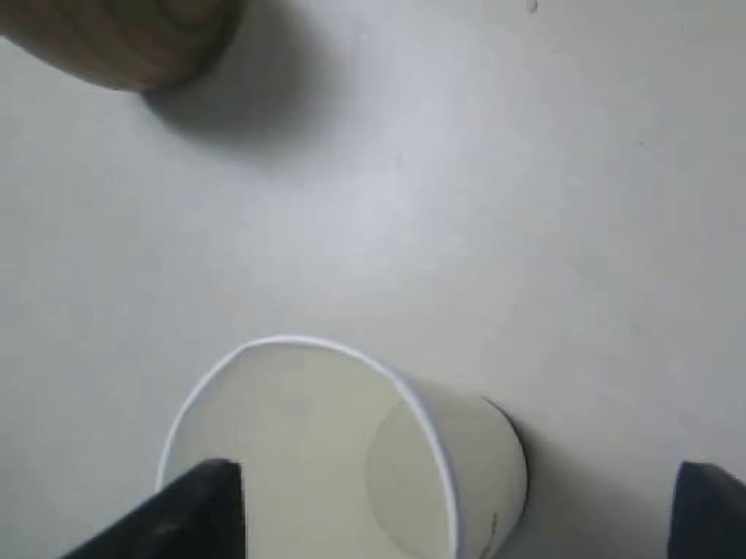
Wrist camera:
### How far are you from the cup located at (384, 475)? Measure from the fingertips. Use centimeters.
About 11.3 cm from the cup located at (384, 475).

